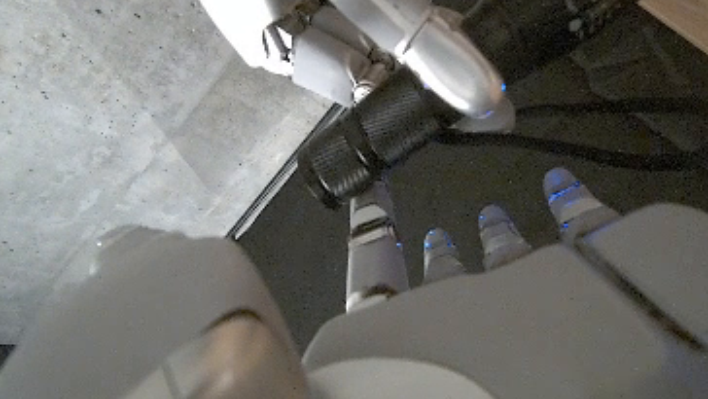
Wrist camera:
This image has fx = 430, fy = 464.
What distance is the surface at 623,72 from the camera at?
540mm
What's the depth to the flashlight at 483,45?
134mm
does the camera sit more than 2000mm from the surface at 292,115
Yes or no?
no
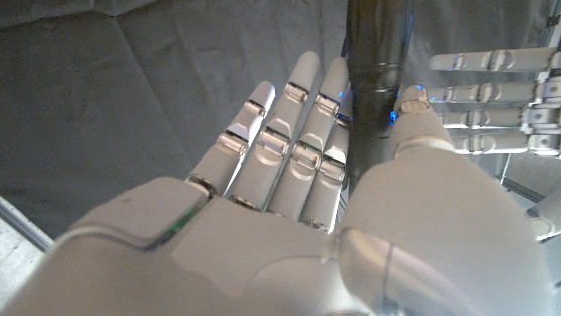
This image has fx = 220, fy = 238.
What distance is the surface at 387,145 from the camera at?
117mm
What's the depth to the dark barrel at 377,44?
102mm
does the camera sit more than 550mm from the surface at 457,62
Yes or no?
no
